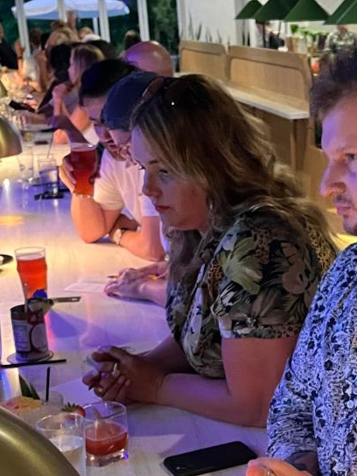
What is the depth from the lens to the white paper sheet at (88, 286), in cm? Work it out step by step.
Edge pixels: (65, 287), (108, 284)
Real size parallel to the image plane ≈ 15.0 cm
Size in pixels = √((108 − 65)² + (287 − 284)²) = 43 px
Focal length ≈ 900 px
Distance = focal length × real size ÷ size in pixels = 900 × 15.0 ÷ 43 = 314.0 cm
